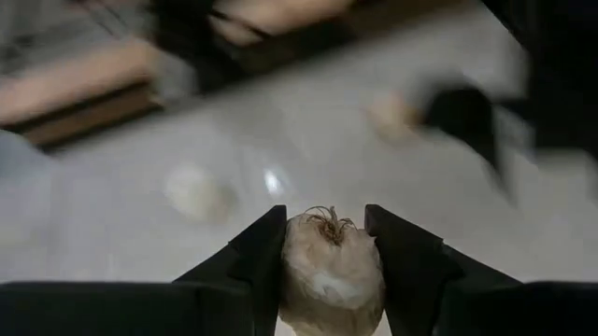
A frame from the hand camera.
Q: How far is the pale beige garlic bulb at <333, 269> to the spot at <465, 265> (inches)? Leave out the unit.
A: 1.2
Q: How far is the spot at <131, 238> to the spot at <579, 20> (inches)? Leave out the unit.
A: 15.8
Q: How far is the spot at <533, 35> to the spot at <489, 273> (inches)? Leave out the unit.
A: 6.9
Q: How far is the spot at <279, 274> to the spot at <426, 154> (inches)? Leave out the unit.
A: 10.1
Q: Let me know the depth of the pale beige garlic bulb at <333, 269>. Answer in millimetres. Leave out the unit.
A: 80
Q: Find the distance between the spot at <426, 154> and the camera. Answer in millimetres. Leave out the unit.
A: 300
